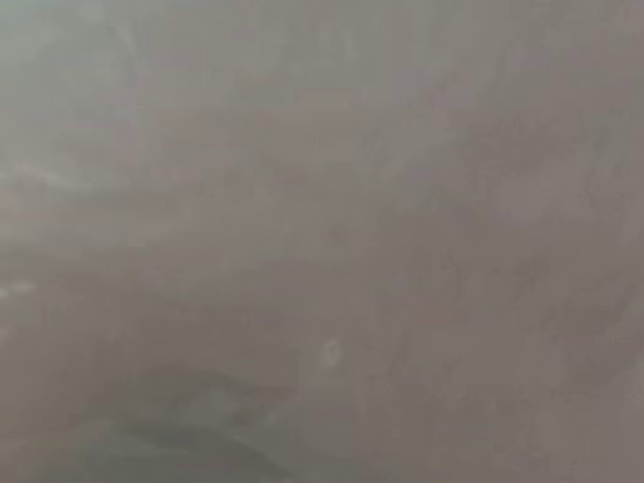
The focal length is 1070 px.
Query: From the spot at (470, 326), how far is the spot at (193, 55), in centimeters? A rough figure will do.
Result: roughly 7 centimeters
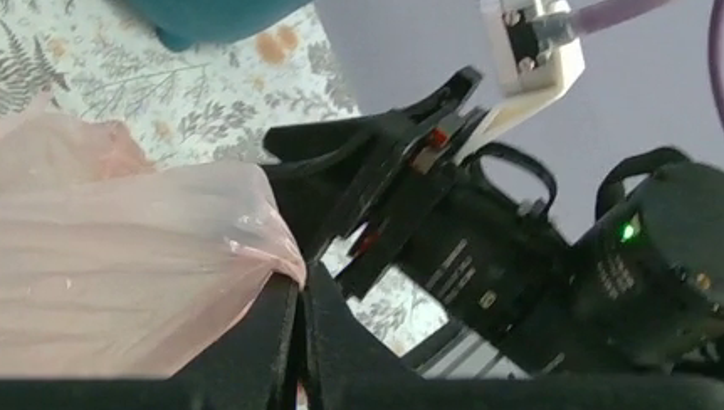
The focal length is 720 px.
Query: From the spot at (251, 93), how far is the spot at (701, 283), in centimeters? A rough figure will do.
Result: roughly 53 centimeters
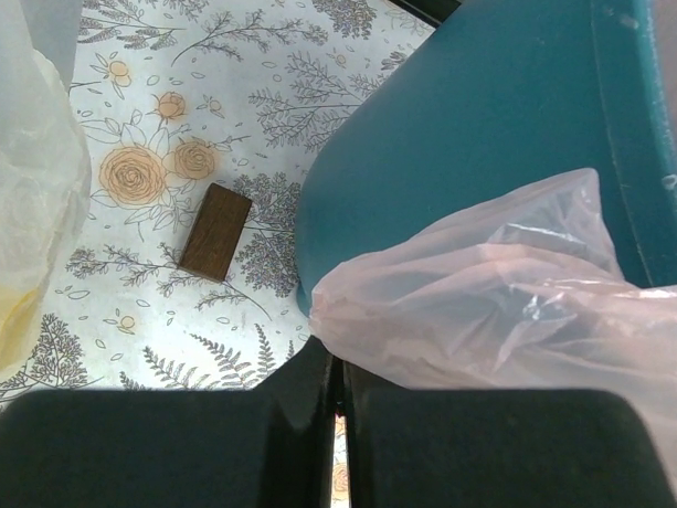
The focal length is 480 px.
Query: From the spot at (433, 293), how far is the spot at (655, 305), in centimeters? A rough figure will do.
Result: roughly 5 centimeters
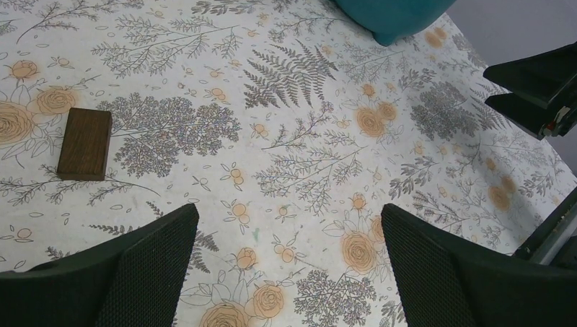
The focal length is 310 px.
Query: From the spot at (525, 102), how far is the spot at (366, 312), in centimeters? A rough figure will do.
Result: roughly 35 centimeters
